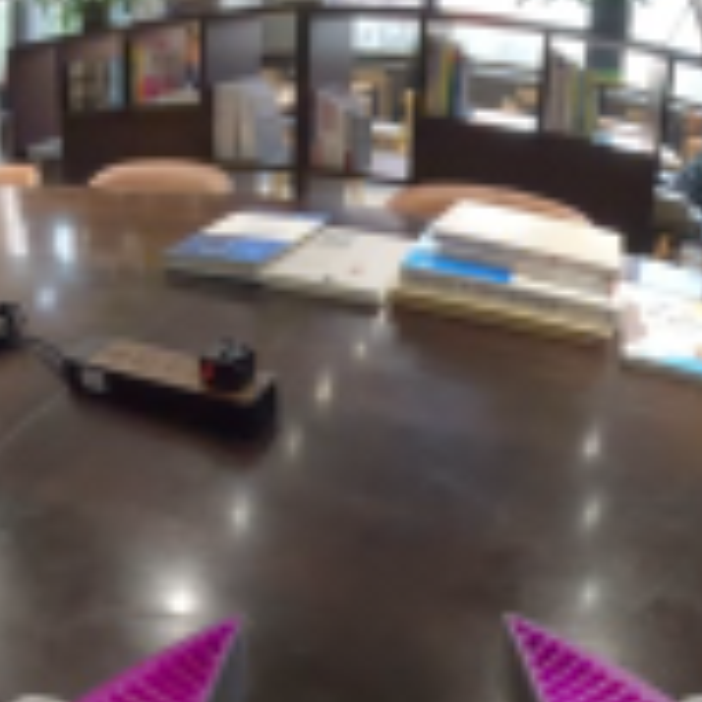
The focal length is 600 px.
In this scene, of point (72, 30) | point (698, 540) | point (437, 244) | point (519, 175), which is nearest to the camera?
point (698, 540)

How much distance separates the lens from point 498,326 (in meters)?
0.703

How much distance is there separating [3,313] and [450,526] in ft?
1.871

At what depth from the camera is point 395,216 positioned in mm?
1097

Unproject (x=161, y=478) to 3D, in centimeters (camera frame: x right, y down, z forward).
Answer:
(-14.9, 9.8, 45.1)

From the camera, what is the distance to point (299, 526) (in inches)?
16.20

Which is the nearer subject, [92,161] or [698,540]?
[698,540]

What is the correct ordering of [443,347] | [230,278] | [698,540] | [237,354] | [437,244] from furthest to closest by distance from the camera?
[230,278], [437,244], [443,347], [237,354], [698,540]

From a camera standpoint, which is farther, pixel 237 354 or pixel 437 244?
pixel 437 244

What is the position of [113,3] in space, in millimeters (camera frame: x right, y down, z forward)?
(-1015, -1500, 2108)

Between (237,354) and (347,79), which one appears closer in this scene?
(237,354)

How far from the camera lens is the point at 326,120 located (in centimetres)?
197.2

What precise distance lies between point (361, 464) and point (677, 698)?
29.8 cm

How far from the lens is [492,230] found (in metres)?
0.743

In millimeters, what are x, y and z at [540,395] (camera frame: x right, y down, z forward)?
(185, 42, 571)

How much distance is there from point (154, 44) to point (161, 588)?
2323 mm

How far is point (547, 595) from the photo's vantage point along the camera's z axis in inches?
14.12

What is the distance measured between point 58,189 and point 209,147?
0.939m

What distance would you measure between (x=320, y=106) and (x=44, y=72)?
1.625m

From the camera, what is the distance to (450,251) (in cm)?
74.2

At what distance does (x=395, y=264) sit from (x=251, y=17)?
65.67 inches

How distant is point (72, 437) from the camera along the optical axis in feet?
1.609

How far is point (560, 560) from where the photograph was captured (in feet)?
1.265
